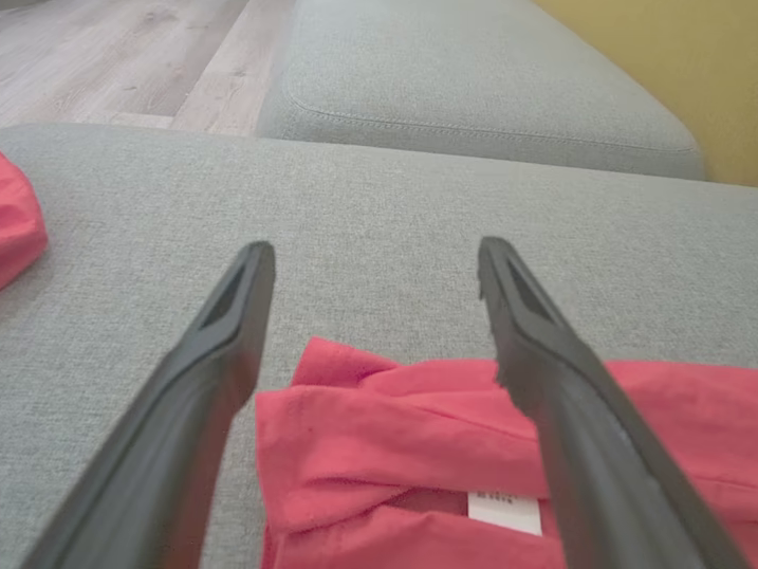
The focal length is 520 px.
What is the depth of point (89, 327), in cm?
23.4
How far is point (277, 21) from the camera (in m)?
2.03
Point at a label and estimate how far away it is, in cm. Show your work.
Pixel: (502, 509)
Edge pixels: (468, 505), (540, 517)
Apparent size = √((540 − 468)² + (517 − 505)²) = 73 px
True size ≈ 2.5 cm
Depth = focal length × true size ÷ apparent size = 520 × 2.5 ÷ 73 = 17.8 cm
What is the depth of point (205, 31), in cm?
181.1
